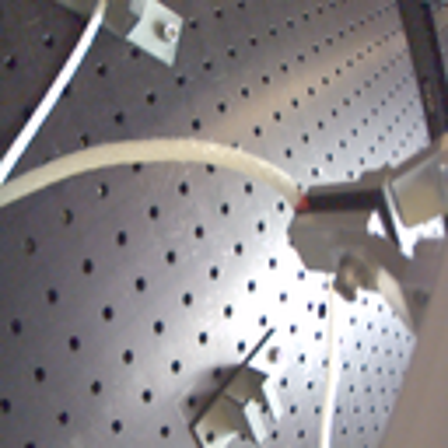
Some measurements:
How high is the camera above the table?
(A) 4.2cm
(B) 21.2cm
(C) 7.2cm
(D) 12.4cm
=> (B)
